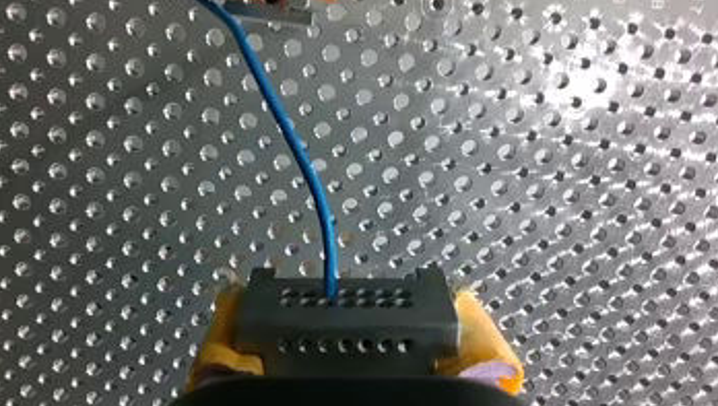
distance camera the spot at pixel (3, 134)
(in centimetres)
32.7 cm
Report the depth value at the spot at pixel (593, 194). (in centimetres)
34.9 cm
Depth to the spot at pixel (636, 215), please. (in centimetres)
35.4 cm
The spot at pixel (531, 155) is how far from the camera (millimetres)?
342 mm
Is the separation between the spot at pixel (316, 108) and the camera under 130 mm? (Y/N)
N
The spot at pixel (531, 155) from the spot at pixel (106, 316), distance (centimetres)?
25.8 cm
